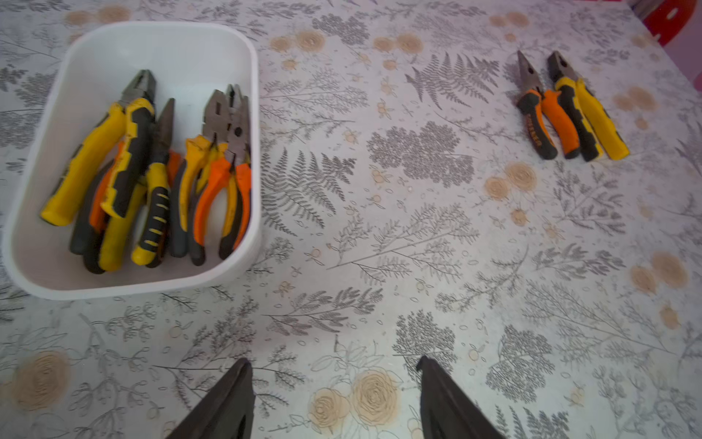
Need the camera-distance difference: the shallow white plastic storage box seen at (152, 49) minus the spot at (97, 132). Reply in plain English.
1.4 inches more distance.
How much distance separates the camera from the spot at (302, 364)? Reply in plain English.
It's roughly 8.2 inches from the lens.
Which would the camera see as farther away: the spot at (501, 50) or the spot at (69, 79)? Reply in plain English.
Looks like the spot at (501, 50).
